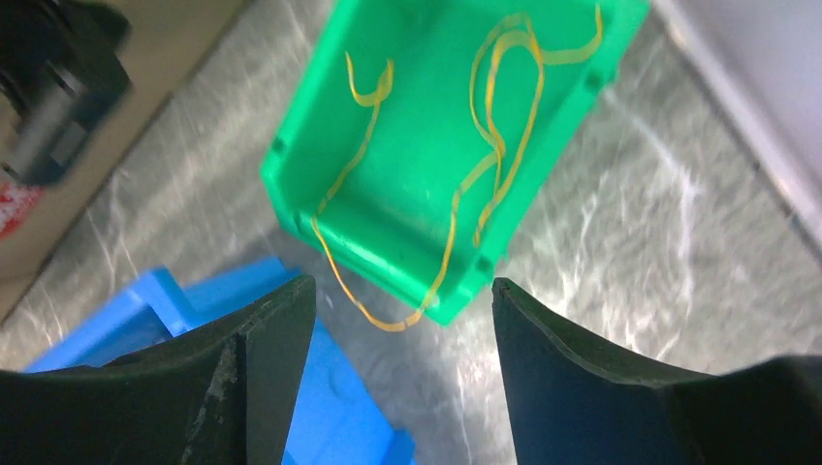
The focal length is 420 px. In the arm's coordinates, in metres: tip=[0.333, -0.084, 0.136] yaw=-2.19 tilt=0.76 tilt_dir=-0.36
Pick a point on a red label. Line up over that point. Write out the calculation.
Red label: at (21, 202)
Going straight down, the gripper lands at: (456, 233)
Gap right in the picture ≈ -0.267 m
Gap up in the picture ≈ 0.021 m
Picture right, in the arm's axes = (cos(yaw), sin(yaw)) = (cos(-2.19), sin(-2.19)) = (-0.580, -0.814)
Picture up, in the arm's axes = (-sin(yaw), cos(yaw)) = (0.814, -0.580)
Move = gap right × picture right + gap up × picture up = -0.267 × (-0.580, -0.814) + 0.021 × (0.814, -0.580) = (0.172, 0.205) m
New position = tip + move = (0.333, -0.084) + (0.172, 0.205) = (0.505, 0.121) m
Length of the move = √(0.172² + 0.205²) = 0.268 m
Lined up already (within 0.02 m)? 0.268 ≥ 0.02, so no
